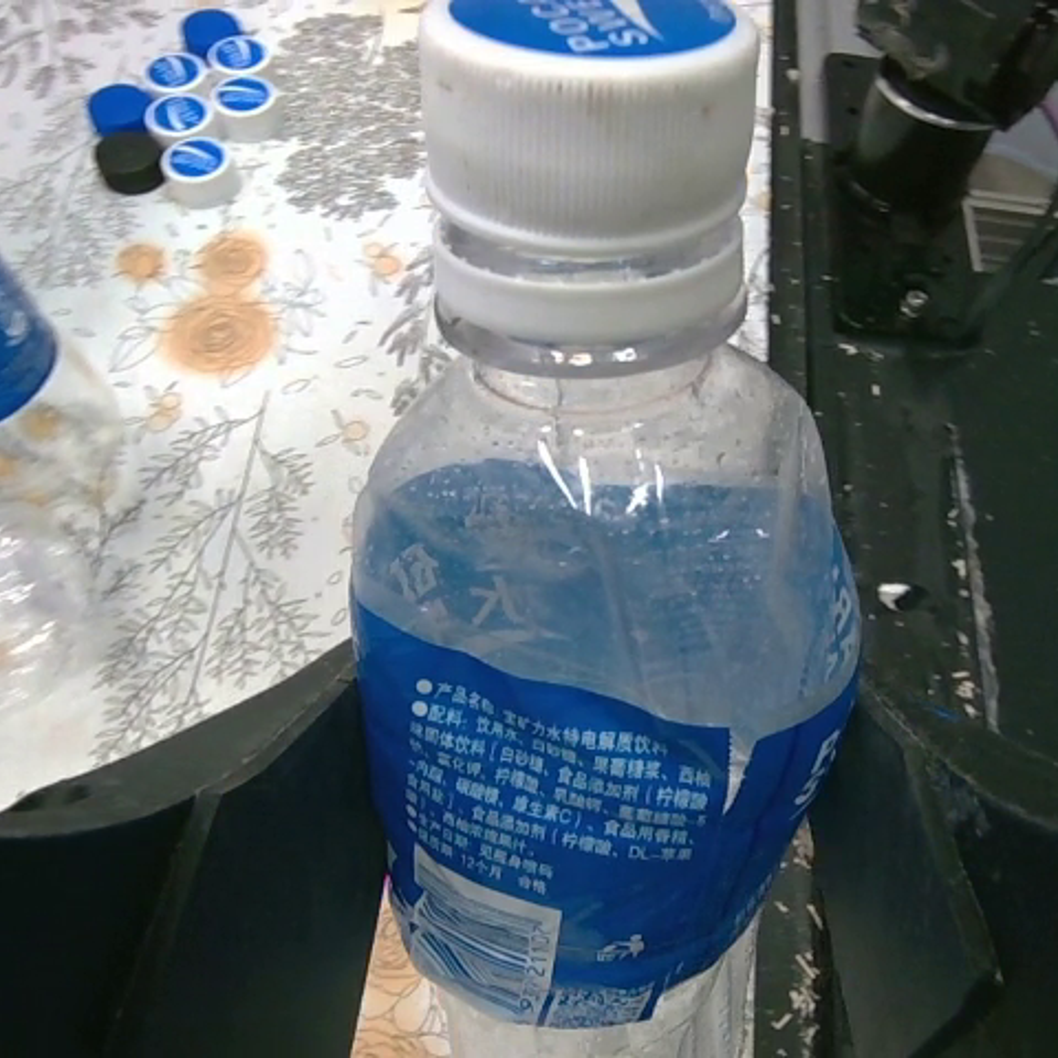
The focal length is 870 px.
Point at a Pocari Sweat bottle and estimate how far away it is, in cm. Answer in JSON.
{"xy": [609, 616], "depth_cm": 9.1}
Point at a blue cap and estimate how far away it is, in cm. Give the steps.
Position in the image: (117, 104)
Endpoints: (89, 110), (144, 110)
Size in the image = 144 - 89 = 55 px
Physical size ~ 2.5 cm
Distance = focal length * physical size / size in the image = 870 * 2.5 / 55 = 39.5 cm
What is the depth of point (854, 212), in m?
0.43
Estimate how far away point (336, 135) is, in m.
0.42
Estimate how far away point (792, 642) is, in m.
0.10
